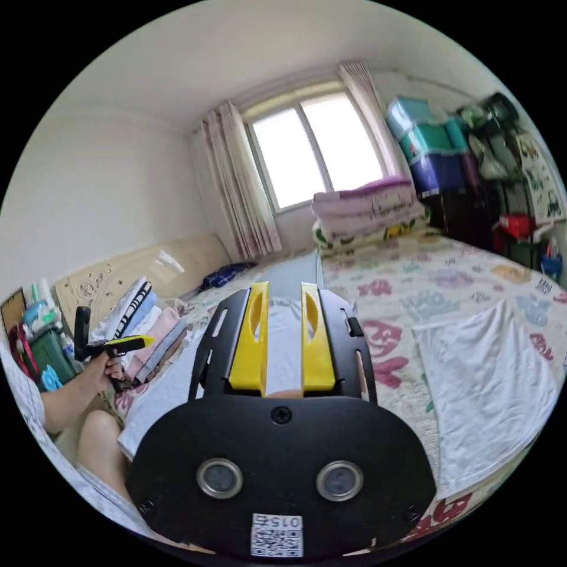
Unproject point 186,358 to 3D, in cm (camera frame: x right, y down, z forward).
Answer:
(-34.8, 25.7, 53.1)

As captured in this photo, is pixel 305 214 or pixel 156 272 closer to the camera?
pixel 156 272

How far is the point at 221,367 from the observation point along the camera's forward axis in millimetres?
65

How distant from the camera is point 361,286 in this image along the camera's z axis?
0.657 m

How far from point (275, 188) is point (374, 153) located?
1395 mm

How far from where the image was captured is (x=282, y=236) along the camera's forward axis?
2.077 metres

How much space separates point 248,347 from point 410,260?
95.0 cm

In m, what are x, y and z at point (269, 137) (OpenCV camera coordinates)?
(-0.157, -2.073, 1.749)

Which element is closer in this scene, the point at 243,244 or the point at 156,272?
the point at 156,272

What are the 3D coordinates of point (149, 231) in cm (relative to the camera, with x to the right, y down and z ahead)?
(-144.8, -62.2, 143.6)

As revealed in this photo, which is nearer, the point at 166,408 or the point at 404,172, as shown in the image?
the point at 166,408

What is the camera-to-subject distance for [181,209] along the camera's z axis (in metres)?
1.838

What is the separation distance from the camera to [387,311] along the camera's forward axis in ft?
1.484

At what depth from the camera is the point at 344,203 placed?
1.078 metres

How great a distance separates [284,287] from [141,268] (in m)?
1.425

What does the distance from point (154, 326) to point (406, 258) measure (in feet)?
4.282

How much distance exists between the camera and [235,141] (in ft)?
5.183

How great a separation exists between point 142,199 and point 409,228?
8.616 ft

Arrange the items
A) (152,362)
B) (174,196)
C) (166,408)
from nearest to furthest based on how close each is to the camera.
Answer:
(166,408) → (152,362) → (174,196)

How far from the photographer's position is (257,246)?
214.5 cm

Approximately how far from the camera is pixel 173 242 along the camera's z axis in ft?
5.574

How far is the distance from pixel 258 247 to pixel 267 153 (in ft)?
4.363

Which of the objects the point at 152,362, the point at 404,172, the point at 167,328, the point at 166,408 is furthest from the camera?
the point at 404,172
